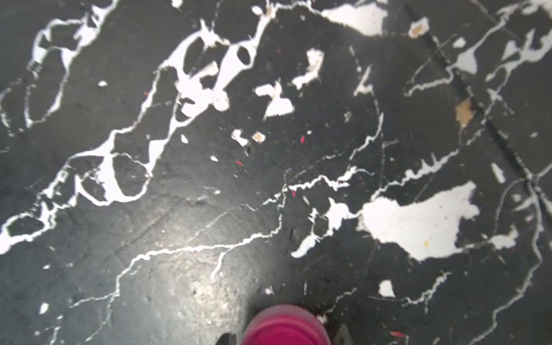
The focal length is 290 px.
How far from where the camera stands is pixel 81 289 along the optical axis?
0.11 m

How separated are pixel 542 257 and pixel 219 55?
13.5 cm

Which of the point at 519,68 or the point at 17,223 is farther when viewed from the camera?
the point at 17,223

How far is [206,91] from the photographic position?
0.11 metres

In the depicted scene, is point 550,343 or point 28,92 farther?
point 28,92

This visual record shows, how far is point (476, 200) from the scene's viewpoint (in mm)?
97

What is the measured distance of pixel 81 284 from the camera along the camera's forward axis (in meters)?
0.11

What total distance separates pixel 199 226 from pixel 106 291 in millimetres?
43

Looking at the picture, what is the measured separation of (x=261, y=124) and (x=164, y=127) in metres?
0.04

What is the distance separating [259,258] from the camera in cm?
10.5

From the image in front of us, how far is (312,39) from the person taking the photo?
107 millimetres

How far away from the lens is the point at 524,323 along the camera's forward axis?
93mm

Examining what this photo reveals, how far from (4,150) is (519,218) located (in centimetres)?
19.7

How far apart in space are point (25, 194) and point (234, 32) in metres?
0.10

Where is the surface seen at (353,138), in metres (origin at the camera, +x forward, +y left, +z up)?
(0.104, -0.028, 0.012)

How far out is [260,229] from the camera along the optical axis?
0.11 meters

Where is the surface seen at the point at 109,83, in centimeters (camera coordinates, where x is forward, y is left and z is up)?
(11.7, 6.4, 3.2)

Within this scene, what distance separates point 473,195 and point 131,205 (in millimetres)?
126

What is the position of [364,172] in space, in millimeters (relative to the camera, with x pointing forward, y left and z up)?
(103, -32, 0)

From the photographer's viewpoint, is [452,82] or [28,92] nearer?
[452,82]

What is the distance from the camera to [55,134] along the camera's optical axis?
118 millimetres
